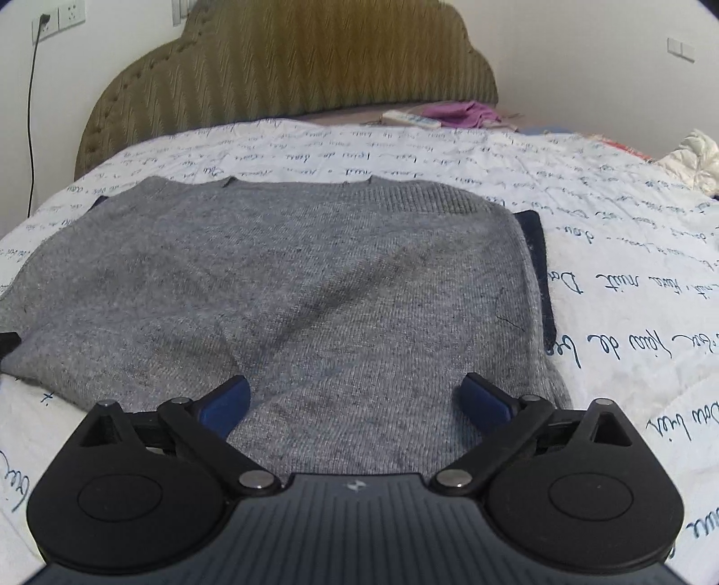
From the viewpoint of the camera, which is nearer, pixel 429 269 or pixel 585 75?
pixel 429 269

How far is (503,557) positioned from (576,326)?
0.177m

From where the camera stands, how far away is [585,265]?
0.220 metres

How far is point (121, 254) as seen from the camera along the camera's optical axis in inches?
7.63

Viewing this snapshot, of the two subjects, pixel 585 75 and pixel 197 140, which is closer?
pixel 197 140

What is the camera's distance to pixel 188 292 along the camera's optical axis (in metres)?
0.178

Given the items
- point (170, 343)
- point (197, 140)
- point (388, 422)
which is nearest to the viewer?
point (388, 422)

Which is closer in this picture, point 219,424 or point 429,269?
point 219,424

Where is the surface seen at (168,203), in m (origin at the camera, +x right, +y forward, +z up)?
(-0.184, 0.284, 0.095)

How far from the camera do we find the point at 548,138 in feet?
1.960

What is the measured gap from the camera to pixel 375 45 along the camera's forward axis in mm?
1030

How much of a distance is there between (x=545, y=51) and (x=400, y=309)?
6.897 feet

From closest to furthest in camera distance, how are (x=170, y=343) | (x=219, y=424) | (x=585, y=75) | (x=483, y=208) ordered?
(x=219, y=424) → (x=170, y=343) → (x=483, y=208) → (x=585, y=75)

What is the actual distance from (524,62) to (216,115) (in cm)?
176.8

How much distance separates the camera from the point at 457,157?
1.412 feet

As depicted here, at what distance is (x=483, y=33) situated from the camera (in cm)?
137.8

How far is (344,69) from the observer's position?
1.018 m

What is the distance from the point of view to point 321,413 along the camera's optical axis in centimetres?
13.1

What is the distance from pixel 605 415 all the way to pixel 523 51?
7.258 feet

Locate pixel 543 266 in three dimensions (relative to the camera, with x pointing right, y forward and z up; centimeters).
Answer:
(11.7, 18.8, 2.2)

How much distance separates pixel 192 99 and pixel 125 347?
36.31 inches

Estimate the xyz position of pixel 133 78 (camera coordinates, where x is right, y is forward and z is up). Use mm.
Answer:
(-604, 608, 602)

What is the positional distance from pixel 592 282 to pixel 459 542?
9.21 inches
